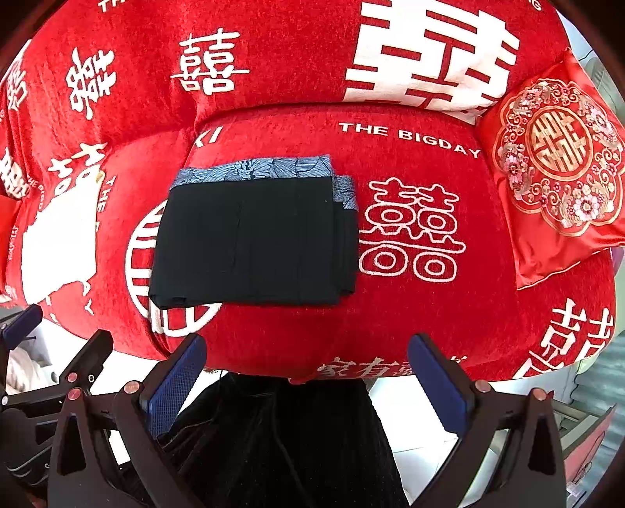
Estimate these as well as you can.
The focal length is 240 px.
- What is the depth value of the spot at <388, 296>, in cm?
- 33 cm
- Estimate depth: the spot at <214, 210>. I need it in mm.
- 359 mm
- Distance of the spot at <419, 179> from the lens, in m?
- 0.37 m
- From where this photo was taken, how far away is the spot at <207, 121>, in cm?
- 45 cm
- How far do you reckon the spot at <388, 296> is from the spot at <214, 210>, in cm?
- 30 cm
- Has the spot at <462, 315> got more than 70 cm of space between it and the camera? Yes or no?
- No
